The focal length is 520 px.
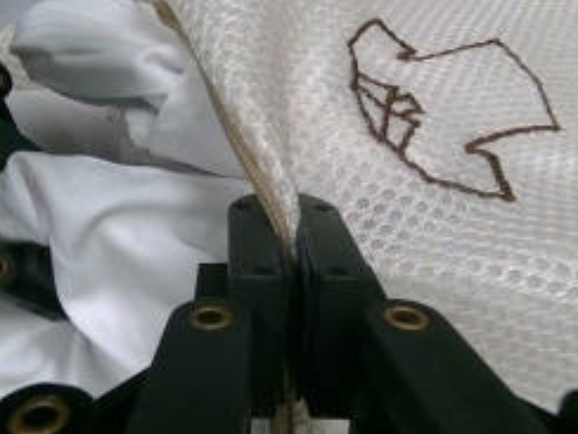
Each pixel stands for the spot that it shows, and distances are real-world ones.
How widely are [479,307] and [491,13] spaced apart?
0.422 ft

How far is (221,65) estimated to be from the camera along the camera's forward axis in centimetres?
11.1

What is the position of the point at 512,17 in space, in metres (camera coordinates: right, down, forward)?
(0.086, -0.077, 0.208)

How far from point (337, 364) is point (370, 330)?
1.4 cm

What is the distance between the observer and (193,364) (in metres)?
0.060

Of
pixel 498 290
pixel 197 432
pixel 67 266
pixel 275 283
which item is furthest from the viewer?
pixel 498 290

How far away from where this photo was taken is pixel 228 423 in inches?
2.07

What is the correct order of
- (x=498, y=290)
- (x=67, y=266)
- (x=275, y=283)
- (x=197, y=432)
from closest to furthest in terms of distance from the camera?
(x=197, y=432) < (x=275, y=283) < (x=67, y=266) < (x=498, y=290)

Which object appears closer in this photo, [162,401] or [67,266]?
[162,401]

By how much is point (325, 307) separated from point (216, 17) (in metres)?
0.074

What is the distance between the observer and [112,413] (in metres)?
0.059

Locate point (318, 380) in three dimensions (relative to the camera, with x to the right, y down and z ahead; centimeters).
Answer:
(0.4, 2.5, 8.1)

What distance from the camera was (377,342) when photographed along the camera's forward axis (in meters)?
0.067

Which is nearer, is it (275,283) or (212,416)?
(212,416)

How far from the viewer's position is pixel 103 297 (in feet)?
0.350

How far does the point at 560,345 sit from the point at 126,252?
106 millimetres

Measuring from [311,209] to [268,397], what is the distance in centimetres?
3.7

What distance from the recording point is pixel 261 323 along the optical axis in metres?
0.077

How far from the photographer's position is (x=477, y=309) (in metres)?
0.134

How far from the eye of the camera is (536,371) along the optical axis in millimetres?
133

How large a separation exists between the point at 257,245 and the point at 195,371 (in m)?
0.030

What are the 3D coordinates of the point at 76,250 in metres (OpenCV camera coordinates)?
(-0.044, 0.007, 0.102)
